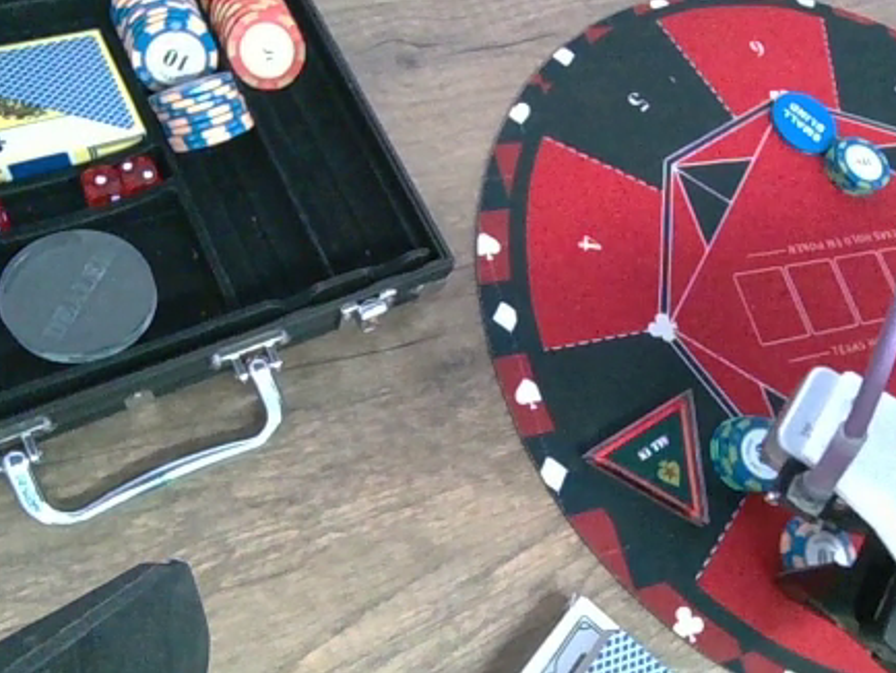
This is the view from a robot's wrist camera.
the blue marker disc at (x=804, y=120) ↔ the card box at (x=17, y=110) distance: 44.5 centimetres
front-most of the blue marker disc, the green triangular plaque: the green triangular plaque
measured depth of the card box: 36.4 centimetres
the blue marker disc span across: 4.9 centimetres
